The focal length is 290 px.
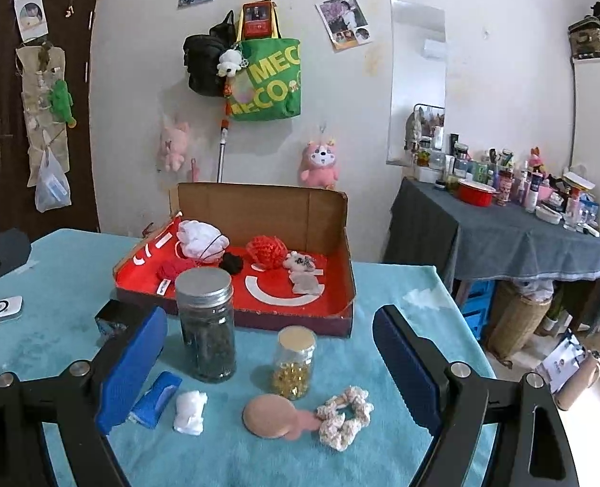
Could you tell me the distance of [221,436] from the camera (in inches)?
9.35

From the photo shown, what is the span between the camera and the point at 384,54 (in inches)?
46.25

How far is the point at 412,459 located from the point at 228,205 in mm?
546

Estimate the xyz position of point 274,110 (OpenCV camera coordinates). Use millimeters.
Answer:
(-101, -572, 1172)

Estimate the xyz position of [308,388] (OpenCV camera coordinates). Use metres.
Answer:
(0.013, 0.163, 0.303)

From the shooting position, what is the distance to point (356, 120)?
132.4 cm

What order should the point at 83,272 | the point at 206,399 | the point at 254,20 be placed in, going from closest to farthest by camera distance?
1. the point at 206,399
2. the point at 83,272
3. the point at 254,20

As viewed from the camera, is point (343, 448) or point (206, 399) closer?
point (343, 448)

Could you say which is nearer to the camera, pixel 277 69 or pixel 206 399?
pixel 206 399

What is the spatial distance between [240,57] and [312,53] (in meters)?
0.37

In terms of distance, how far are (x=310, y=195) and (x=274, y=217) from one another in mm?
88

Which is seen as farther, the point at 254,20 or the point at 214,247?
the point at 254,20

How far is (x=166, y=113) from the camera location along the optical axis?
1.35m

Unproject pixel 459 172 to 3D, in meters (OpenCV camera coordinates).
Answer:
(0.711, -0.299, 1.141)

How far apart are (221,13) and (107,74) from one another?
0.78 metres

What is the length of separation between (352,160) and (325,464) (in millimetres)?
1354

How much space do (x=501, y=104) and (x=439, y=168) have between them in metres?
0.59

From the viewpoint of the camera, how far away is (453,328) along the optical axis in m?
0.41

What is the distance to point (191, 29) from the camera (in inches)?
45.78

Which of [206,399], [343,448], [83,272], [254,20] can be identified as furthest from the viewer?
[254,20]

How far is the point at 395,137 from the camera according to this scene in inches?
52.76

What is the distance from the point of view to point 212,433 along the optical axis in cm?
24.0

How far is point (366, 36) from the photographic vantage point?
3.760 feet
